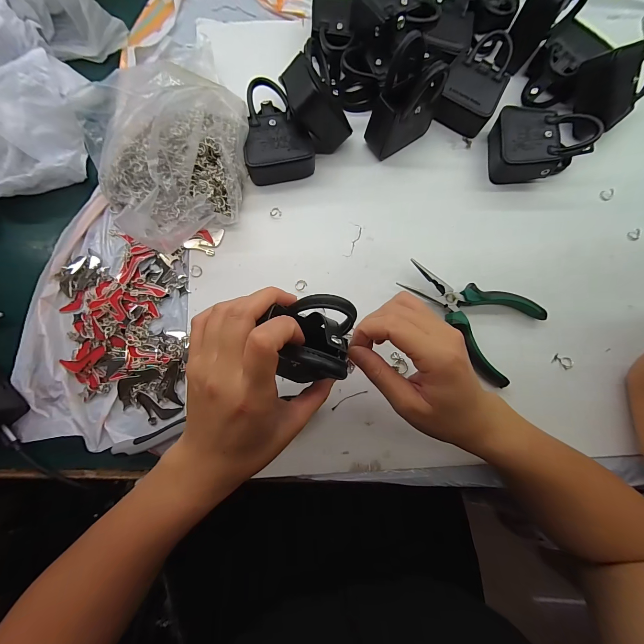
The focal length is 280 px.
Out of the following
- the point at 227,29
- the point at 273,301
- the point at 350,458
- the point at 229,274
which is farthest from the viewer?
the point at 227,29

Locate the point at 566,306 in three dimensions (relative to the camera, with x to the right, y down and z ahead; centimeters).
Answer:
(27.4, -1.7, 31.7)

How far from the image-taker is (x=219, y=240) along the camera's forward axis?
325 millimetres

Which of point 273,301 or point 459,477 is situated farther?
point 459,477

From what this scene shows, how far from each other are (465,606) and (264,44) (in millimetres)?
997

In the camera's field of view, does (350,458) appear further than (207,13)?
No

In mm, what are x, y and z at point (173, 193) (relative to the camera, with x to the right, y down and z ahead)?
(-165, -143, 316)

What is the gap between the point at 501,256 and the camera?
1.116ft

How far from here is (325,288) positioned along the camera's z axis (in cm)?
31.7

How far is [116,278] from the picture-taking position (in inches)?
12.21

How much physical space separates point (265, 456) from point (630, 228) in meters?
0.479

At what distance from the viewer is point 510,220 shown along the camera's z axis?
35.1cm

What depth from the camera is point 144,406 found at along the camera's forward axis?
0.291 metres

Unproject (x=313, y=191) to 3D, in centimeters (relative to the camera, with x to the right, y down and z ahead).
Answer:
(-1.0, -15.6, 33.9)

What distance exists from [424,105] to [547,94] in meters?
0.201

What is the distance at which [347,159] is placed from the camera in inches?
13.64

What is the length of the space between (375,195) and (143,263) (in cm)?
27.9

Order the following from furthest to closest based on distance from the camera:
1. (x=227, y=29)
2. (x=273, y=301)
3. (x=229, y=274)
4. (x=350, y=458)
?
(x=227, y=29), (x=229, y=274), (x=350, y=458), (x=273, y=301)

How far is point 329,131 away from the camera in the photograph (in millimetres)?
312

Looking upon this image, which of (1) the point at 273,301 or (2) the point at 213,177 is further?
(2) the point at 213,177

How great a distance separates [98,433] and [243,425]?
0.216 meters

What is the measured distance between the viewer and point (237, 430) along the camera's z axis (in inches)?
6.73

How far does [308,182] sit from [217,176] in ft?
0.338
